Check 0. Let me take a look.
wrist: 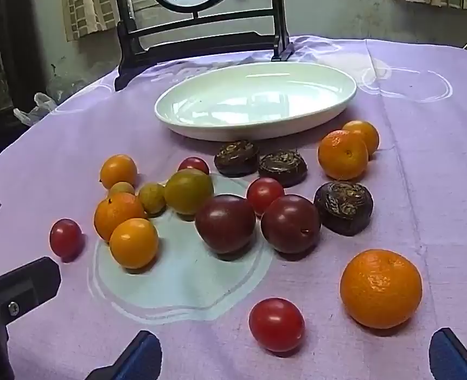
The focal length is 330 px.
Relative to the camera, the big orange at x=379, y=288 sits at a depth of 15.1 cm.
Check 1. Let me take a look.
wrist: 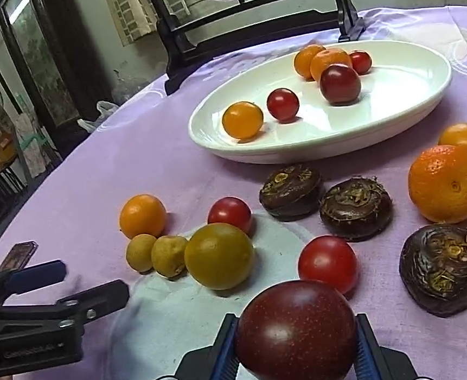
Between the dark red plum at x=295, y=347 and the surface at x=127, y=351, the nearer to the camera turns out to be the dark red plum at x=295, y=347.
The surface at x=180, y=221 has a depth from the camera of 26.5 cm.
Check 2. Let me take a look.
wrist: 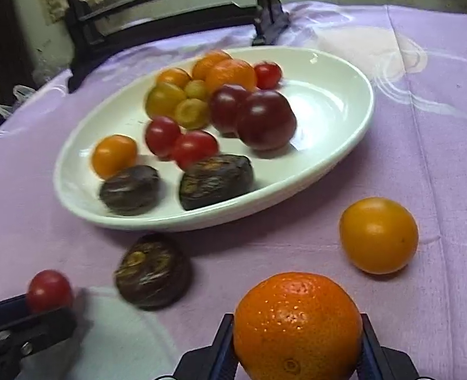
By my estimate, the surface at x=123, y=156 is 23.7 cm from the camera.
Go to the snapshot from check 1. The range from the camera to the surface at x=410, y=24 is 42.4 cm.
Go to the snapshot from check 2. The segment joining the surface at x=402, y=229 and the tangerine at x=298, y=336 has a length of 8.0 cm.
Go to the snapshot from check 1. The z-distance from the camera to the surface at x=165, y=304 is 20.4 cm.
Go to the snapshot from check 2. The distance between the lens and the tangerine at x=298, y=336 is 8.7 cm.
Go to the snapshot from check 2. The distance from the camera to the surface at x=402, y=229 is 13.6 cm.
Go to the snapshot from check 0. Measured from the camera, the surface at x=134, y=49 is 70.4 cm away.
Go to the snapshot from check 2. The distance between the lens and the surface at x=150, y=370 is 14.5 cm.
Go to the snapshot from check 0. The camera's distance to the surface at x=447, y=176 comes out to 25.8 cm.
